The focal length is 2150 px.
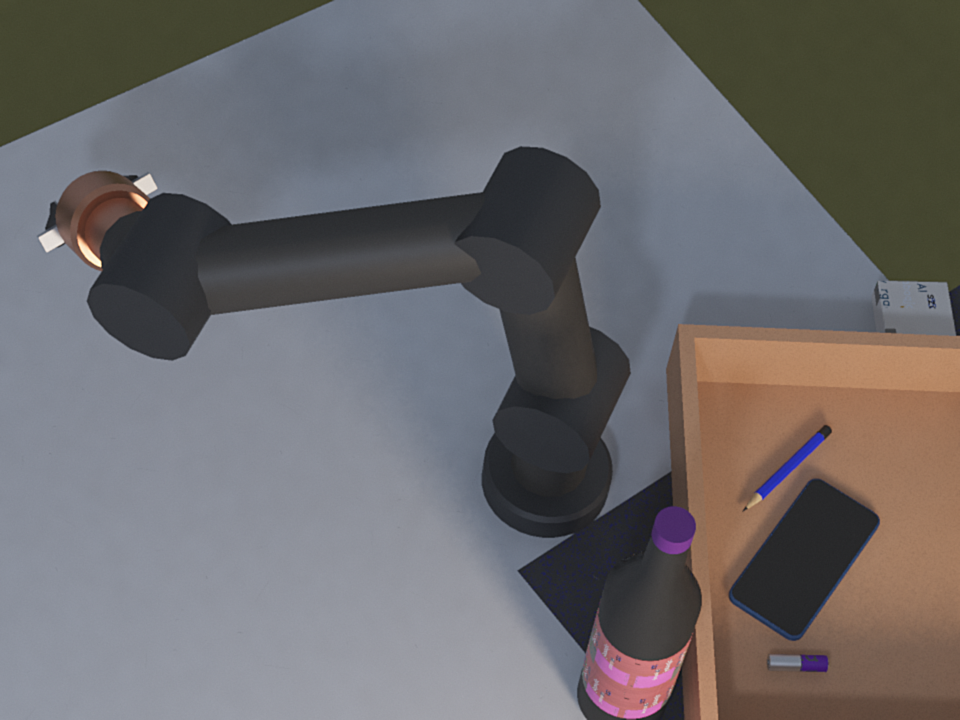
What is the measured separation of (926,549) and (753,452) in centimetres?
17.5

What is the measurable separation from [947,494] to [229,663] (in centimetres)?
65.7

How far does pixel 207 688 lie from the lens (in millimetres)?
1781

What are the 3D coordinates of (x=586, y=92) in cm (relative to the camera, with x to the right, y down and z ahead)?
(10.7, -26.8, 215.9)

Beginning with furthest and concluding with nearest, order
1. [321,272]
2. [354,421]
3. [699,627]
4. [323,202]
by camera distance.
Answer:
[323,202] > [354,421] > [699,627] > [321,272]

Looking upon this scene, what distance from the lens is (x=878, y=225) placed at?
3.200m

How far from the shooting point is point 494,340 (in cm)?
198.9

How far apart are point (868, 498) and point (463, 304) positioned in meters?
0.412

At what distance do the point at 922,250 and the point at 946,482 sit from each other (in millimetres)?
1294

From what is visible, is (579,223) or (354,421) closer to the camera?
(579,223)

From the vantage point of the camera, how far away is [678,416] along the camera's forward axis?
1.898m

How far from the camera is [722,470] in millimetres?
1927

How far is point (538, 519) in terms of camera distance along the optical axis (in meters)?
1.853

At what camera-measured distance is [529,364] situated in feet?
5.597

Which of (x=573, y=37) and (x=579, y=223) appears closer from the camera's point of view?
(x=579, y=223)

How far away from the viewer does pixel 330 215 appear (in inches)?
63.54

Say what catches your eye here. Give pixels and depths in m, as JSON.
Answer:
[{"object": "battery", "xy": [797, 663], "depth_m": 1.814}, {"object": "pencil", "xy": [789, 466], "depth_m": 1.924}]

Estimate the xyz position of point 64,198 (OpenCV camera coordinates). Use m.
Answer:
(-0.340, -0.132, 1.759)
